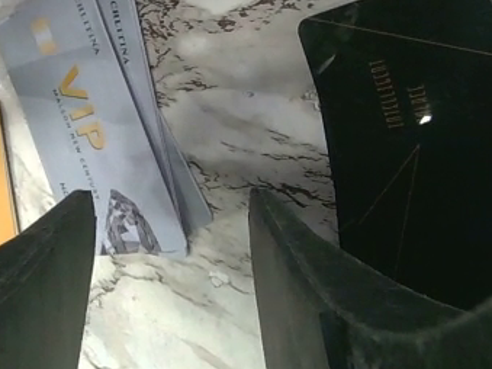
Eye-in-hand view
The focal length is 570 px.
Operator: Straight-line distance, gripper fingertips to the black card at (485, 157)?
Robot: 7.5 cm
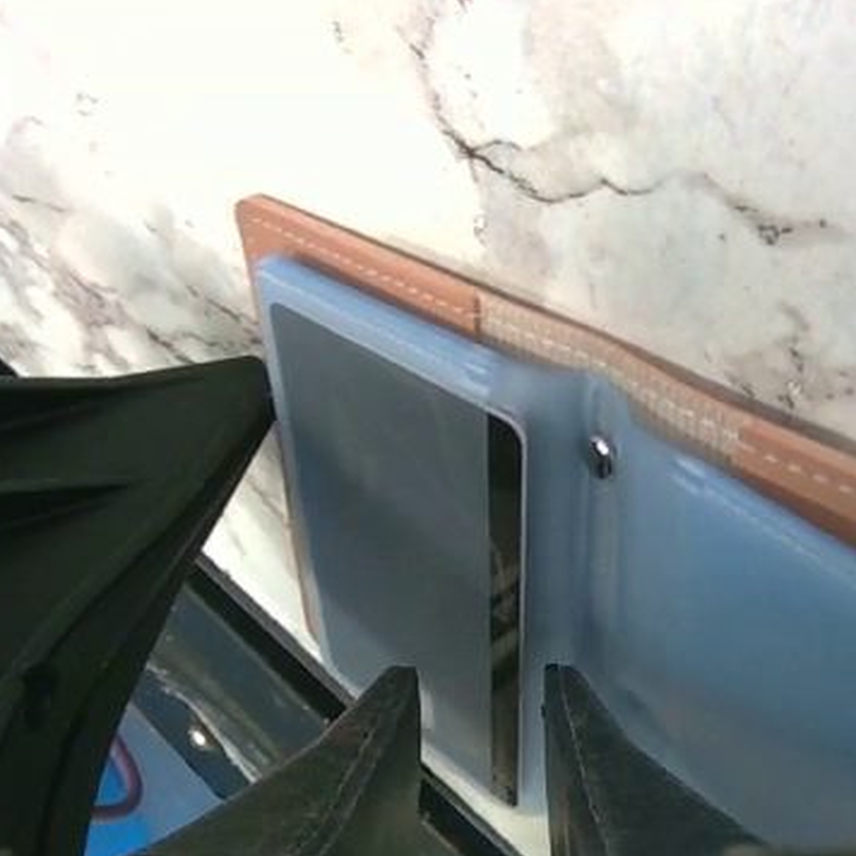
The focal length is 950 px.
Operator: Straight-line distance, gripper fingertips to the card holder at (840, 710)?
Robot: 5.8 cm
